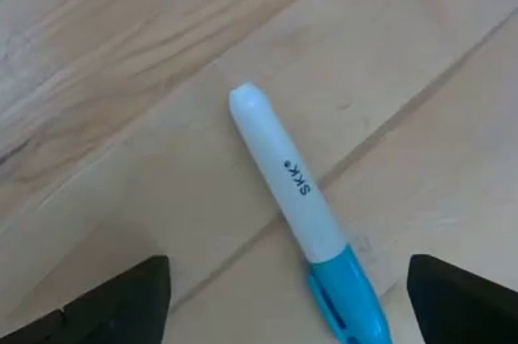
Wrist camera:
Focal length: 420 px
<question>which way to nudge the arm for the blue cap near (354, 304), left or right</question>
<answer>It's right for the blue cap near (354, 304).</answer>
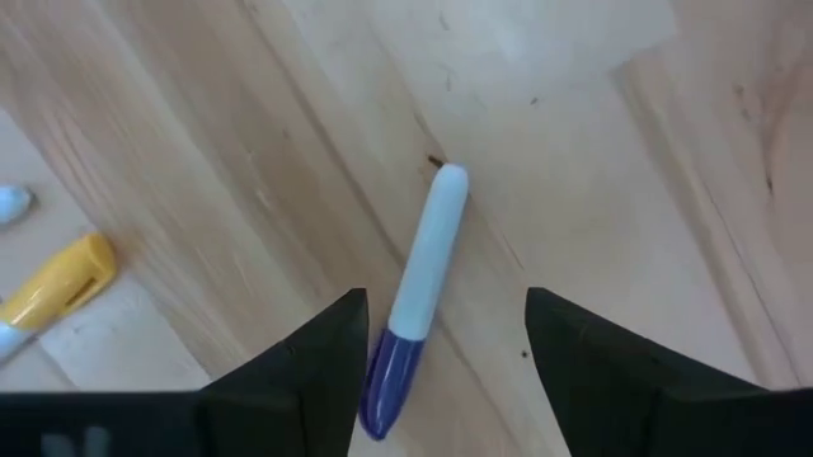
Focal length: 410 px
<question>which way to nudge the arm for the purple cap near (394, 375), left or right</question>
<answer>It's left for the purple cap near (394, 375).</answer>
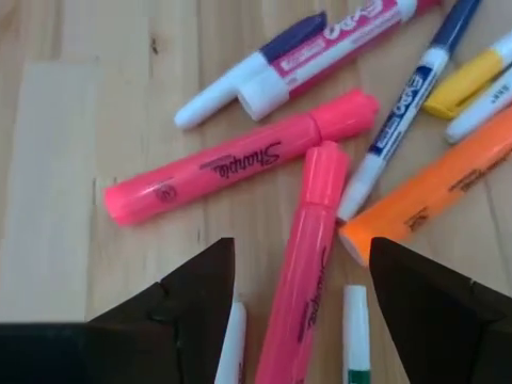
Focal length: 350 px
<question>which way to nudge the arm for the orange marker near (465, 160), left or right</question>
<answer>It's right for the orange marker near (465, 160).</answer>
